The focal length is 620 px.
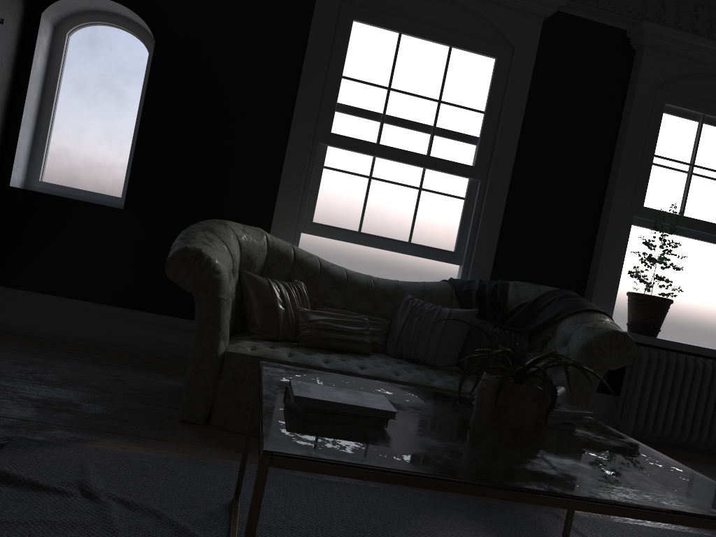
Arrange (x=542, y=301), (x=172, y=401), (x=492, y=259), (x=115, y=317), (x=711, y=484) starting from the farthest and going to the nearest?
(x=492, y=259), (x=115, y=317), (x=542, y=301), (x=172, y=401), (x=711, y=484)

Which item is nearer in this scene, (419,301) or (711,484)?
(711,484)

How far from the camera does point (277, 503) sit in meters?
2.50

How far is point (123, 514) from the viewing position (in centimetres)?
214

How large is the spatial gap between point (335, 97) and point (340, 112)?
0.12 metres

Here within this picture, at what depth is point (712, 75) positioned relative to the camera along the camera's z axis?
541 cm

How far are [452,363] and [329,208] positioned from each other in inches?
66.1

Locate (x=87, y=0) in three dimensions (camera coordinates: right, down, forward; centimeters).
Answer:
(-207, -214, 474)

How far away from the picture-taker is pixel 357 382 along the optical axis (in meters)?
2.40

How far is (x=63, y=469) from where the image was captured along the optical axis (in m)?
2.41

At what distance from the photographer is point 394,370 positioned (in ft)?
12.0

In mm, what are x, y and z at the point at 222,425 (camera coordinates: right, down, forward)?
(-730, 780, 3345)

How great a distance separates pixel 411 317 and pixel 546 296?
3.12 feet

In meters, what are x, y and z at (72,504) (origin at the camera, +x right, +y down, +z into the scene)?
(-0.99, 0.77, 2.14)

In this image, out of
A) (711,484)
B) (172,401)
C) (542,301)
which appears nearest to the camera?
(711,484)

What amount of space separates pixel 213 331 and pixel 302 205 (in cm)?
183

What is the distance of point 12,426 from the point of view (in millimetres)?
2782

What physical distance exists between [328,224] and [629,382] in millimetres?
2887

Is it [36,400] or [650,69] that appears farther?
[650,69]

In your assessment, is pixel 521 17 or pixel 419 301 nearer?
pixel 419 301

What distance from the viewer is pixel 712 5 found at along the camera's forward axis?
5.37 meters

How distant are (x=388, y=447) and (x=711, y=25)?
555 cm

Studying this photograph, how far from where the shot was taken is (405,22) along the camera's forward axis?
4.94 meters
